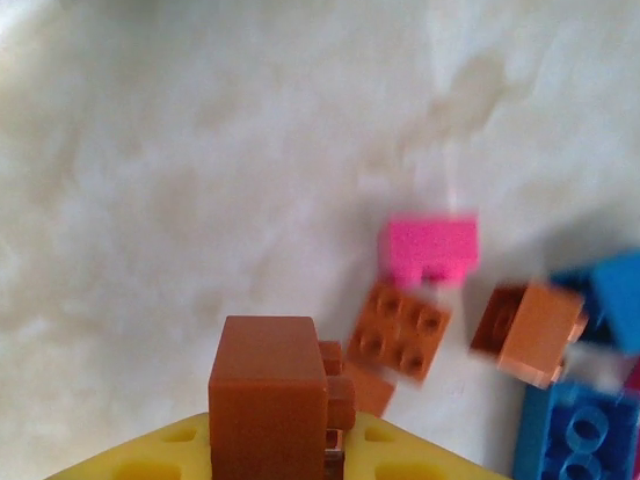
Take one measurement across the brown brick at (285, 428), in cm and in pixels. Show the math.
Actual size ≈ 2.4 cm
Opposite edges: (209, 428), (350, 428)
Size in pixels = 350 − 209 = 141 px
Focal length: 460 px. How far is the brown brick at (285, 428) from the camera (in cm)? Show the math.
Depth = focal length × actual size / size in pixels = 460 × 2.4 / 141 = 7.8 cm
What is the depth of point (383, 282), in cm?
17.8
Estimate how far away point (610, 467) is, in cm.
16.4
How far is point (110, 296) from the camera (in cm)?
20.5
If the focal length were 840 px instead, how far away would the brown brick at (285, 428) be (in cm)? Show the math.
Depth = focal length × actual size / size in pixels = 840 × 2.4 / 141 = 14.3 cm
